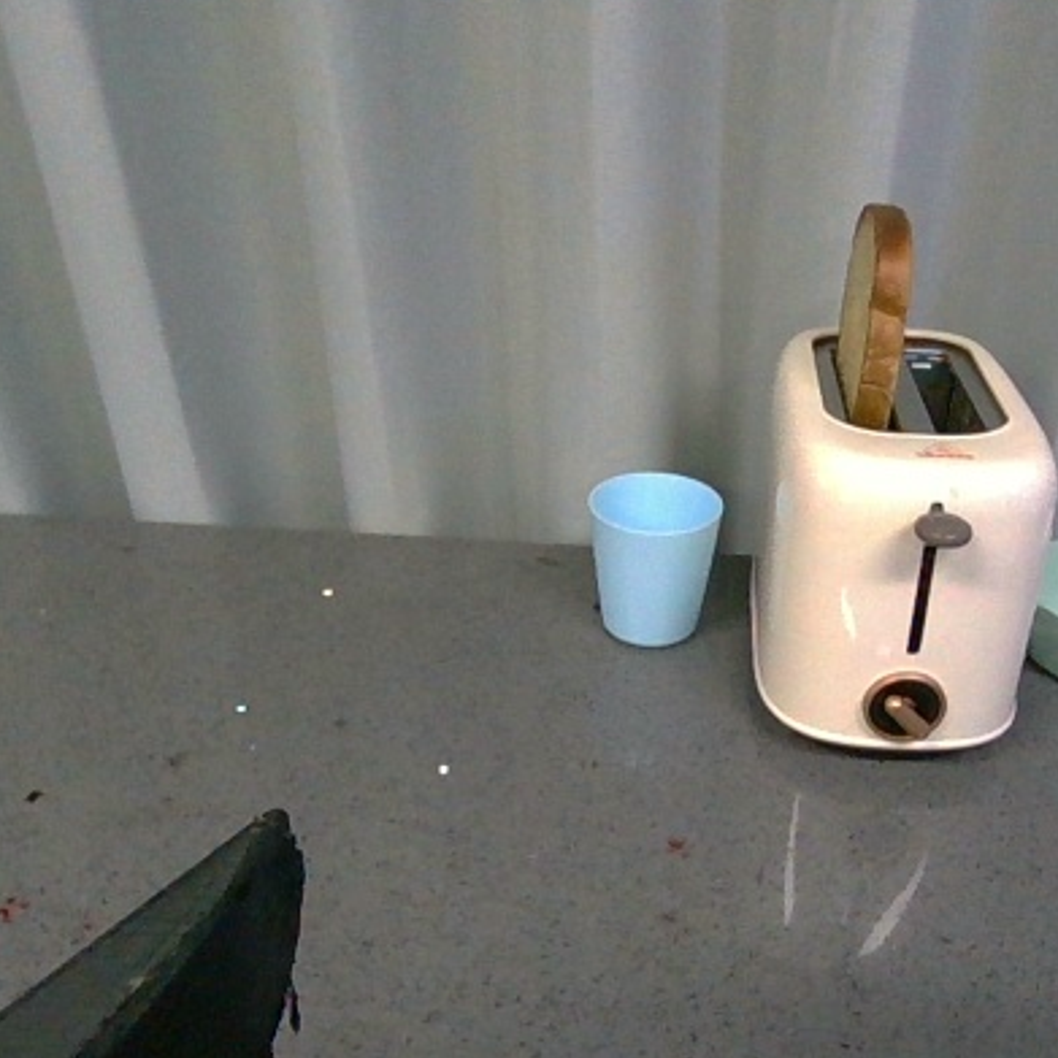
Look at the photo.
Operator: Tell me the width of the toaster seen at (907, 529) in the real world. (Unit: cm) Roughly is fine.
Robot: 13 centimetres.
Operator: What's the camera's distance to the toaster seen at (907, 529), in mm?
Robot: 480 millimetres.
